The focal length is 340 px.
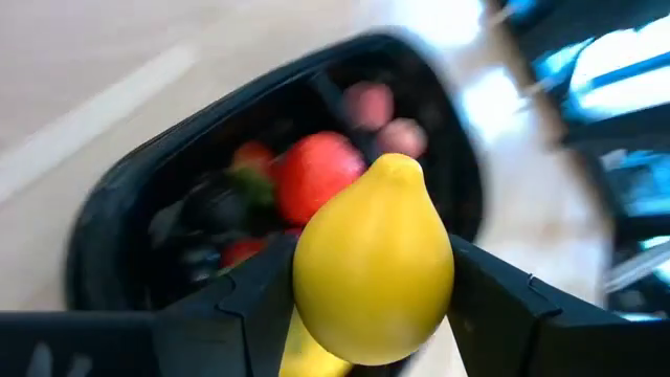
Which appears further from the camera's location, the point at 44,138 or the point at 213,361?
the point at 44,138

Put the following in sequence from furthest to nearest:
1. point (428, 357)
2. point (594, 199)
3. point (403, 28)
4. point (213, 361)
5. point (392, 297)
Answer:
point (594, 199), point (403, 28), point (428, 357), point (392, 297), point (213, 361)

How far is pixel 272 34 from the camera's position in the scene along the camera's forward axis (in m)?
0.211

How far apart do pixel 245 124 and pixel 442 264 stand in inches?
4.42

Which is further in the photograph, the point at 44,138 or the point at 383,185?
the point at 44,138

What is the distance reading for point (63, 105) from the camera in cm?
13.6

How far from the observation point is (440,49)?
0.343 m

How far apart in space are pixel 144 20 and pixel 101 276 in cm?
12.7

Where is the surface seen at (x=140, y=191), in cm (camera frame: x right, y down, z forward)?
(-6.6, 0.0, 11.3)

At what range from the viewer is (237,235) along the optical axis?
0.160m

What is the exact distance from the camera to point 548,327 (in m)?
0.054

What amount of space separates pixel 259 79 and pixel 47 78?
0.272 ft

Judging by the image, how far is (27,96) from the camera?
0.129 meters

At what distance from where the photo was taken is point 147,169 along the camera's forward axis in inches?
4.45

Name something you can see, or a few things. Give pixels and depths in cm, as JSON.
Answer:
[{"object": "yellow toy lemon", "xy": [374, 273], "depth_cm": 7.6}]

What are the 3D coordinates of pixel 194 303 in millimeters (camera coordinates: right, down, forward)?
(-27, 21, 64)

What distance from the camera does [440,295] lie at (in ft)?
0.269

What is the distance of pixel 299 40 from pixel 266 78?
8.8cm
